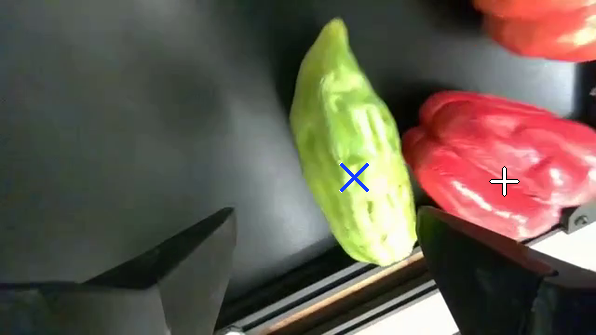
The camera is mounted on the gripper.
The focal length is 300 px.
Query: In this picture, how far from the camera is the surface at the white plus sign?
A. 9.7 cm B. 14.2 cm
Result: B
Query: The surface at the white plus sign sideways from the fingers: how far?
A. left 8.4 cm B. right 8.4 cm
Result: B
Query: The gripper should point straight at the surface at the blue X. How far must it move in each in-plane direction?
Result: right 1.1 cm; up 0.7 cm
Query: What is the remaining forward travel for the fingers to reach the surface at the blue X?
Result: 2.3 cm
